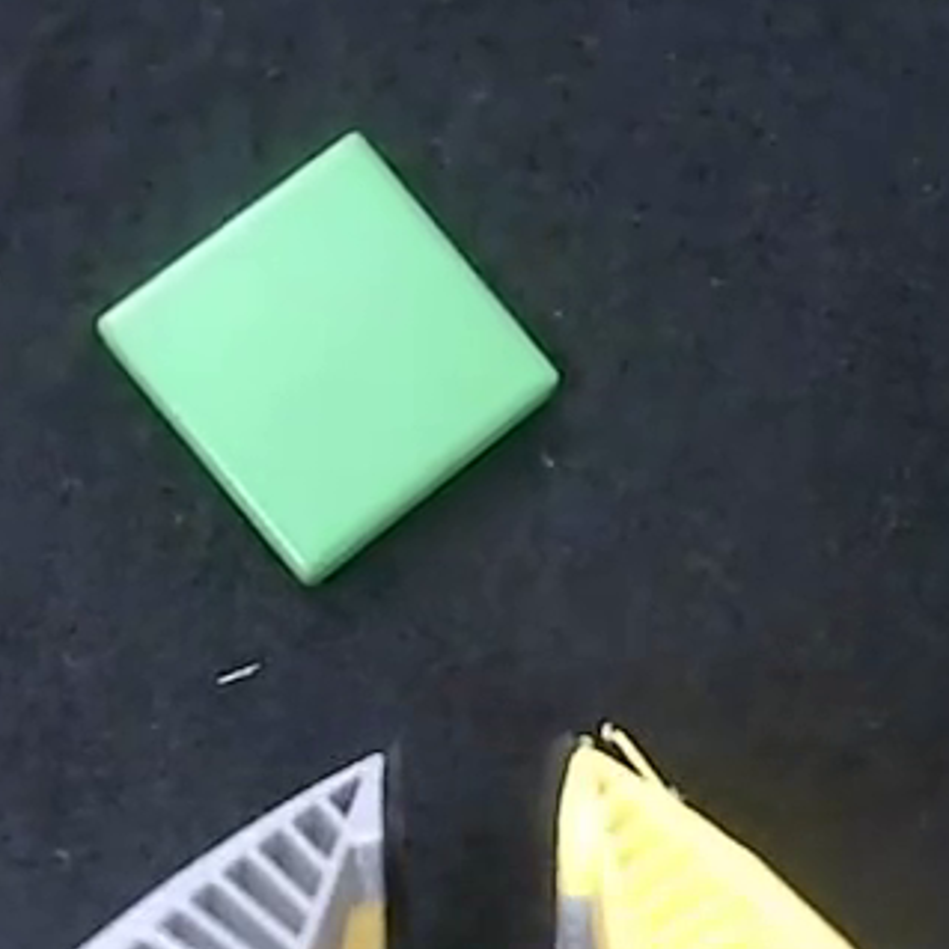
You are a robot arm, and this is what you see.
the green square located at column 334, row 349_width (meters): 0.03
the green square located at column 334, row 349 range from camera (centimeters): 14
